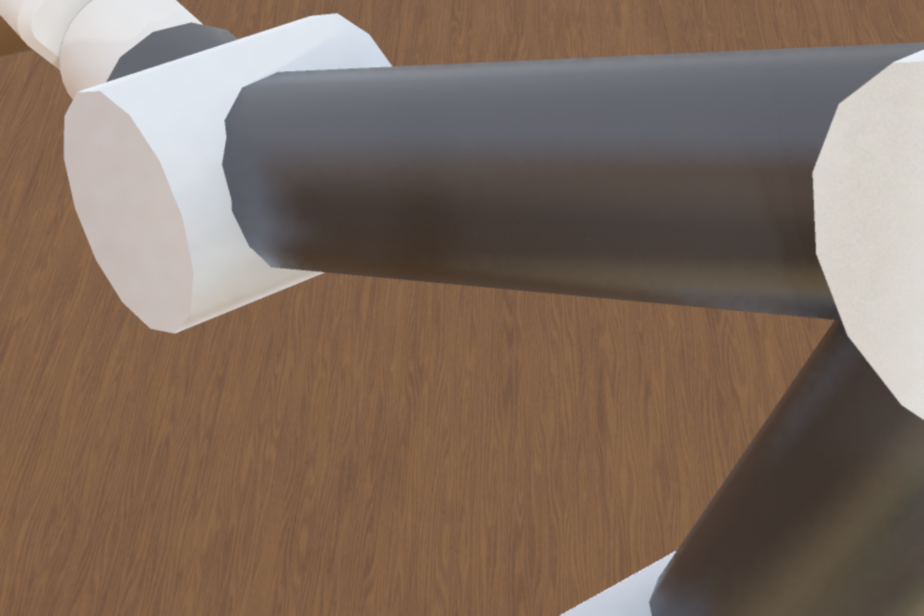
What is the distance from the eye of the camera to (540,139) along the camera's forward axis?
0.62 m

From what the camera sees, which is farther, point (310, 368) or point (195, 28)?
point (310, 368)

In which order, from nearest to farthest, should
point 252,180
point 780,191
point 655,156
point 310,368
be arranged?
1. point 780,191
2. point 655,156
3. point 252,180
4. point 310,368

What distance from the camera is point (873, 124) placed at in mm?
486

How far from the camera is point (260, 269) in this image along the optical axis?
78.5cm

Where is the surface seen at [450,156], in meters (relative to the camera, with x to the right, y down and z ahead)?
(-0.004, -0.051, 0.653)

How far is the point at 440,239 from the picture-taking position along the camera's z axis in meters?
0.67

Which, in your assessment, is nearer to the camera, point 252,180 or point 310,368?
point 252,180

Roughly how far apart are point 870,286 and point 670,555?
263mm

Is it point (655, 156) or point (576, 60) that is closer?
point (655, 156)

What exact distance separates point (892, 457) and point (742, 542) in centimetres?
8.7

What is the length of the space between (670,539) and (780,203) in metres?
1.60

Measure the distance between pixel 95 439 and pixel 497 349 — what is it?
1.648 feet

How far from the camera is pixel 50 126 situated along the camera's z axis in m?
2.83

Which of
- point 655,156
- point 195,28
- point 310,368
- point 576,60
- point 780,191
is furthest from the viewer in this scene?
point 310,368

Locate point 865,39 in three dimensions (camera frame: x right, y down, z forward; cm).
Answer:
(64.3, -42.7, 307.6)

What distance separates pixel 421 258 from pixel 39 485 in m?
1.57

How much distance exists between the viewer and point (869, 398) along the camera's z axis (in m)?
0.55

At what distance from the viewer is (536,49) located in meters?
3.04

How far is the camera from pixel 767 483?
608mm

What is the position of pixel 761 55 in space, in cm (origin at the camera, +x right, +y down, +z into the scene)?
(9.0, -7.6, 58.1)

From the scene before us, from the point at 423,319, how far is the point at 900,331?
6.379ft

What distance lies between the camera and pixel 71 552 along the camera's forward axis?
2083 mm
